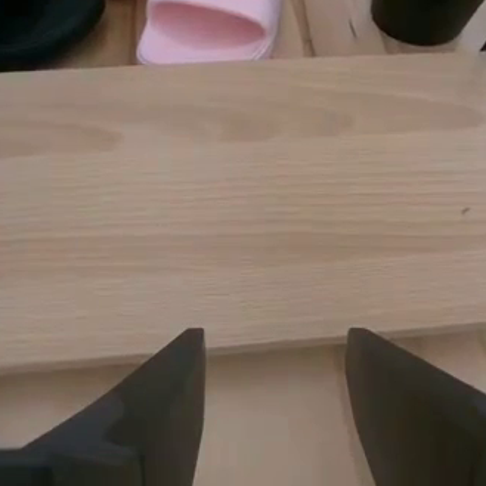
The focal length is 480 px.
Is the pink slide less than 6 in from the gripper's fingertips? No
